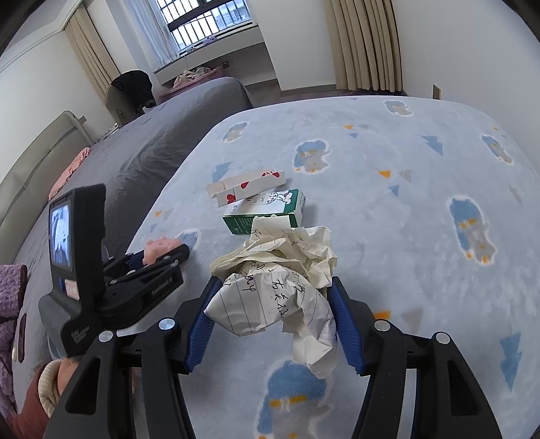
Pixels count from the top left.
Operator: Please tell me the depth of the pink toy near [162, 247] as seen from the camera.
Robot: 219 mm
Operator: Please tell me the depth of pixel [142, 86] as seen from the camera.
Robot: 1489 mm
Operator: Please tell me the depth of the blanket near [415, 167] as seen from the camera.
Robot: 227 mm
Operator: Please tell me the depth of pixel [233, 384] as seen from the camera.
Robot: 139 mm
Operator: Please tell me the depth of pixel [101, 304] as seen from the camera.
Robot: 104 mm
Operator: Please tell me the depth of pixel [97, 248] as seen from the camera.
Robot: 111 mm
